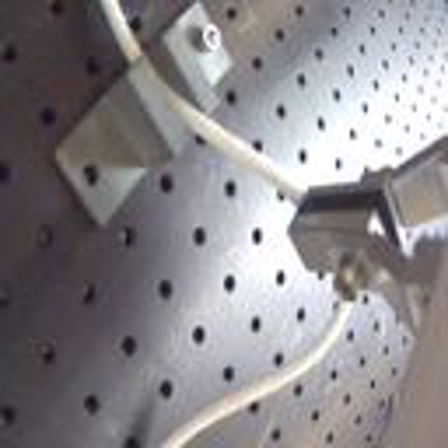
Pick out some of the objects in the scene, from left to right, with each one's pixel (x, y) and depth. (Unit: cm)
1. metal bracket: [134, 127]; 13.5 cm
2. metal bracket: [190, 54]; 13.3 cm
3. white cable: [197, 120]; 13.8 cm

